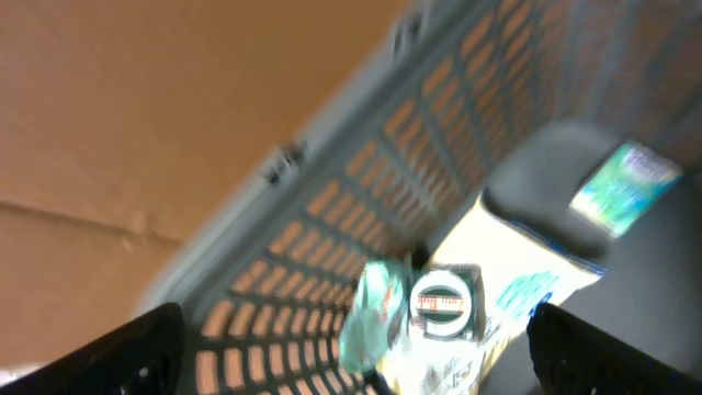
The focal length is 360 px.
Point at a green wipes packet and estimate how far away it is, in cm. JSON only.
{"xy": [376, 319], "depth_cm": 35.5}
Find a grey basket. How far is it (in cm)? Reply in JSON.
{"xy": [516, 65], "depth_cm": 27.1}
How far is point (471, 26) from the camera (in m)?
0.211
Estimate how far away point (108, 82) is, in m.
0.284
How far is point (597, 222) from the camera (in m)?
0.337
